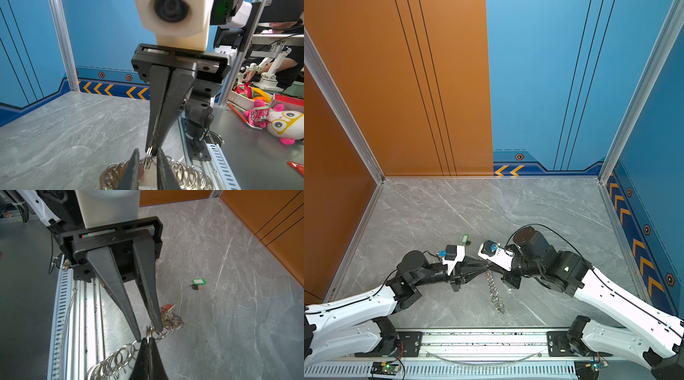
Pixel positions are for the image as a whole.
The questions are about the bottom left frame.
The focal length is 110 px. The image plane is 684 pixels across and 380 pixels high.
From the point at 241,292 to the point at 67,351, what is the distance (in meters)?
0.561

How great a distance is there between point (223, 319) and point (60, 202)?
45.2cm

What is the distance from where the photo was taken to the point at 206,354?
0.944 ft

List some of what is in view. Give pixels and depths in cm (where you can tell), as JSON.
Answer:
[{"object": "red-tagged key", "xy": [166, 307]}, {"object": "green tag", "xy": [198, 282], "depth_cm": 37.9}]

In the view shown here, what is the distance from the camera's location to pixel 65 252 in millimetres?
98

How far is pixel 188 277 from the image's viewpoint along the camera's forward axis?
390 millimetres

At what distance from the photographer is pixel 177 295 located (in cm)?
35.8

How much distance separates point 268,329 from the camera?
1.061ft

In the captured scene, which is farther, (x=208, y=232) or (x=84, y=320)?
(x=208, y=232)

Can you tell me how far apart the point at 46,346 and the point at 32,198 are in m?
0.332

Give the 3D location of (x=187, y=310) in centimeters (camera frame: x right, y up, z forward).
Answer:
(12.5, -8.6, 33.7)

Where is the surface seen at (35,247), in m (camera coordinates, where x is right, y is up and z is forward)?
(-0.443, 0.124, 0.418)

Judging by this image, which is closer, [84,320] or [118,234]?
[118,234]

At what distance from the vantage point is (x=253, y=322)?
13.00 inches

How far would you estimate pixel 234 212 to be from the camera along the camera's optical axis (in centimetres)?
60.0

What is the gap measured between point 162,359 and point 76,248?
1.000 ft

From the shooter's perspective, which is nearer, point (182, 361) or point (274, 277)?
point (182, 361)

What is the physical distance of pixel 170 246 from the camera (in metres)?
0.449
